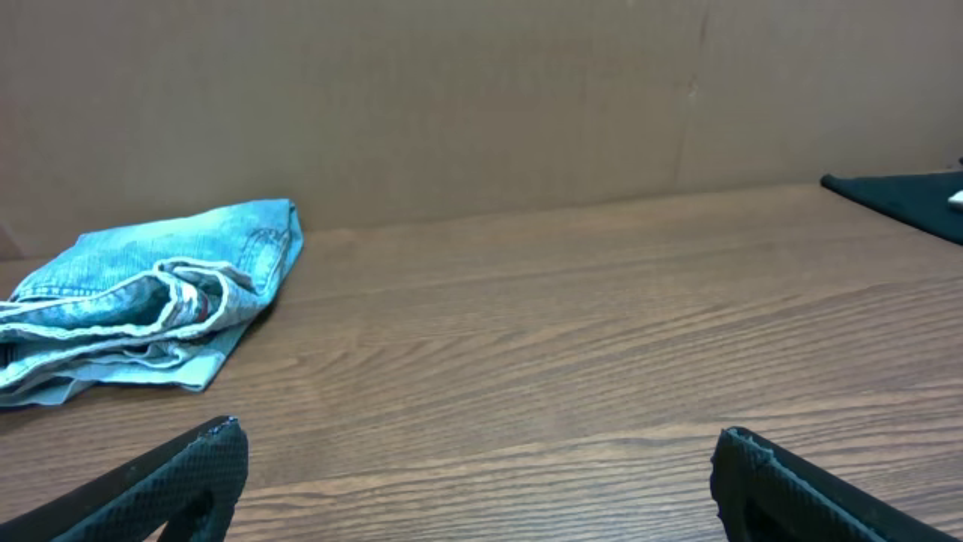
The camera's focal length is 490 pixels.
In this image, how far are the gripper's fingertips from the denim?
Answer: The separation between the fingertips and the denim measures 0.365 meters.
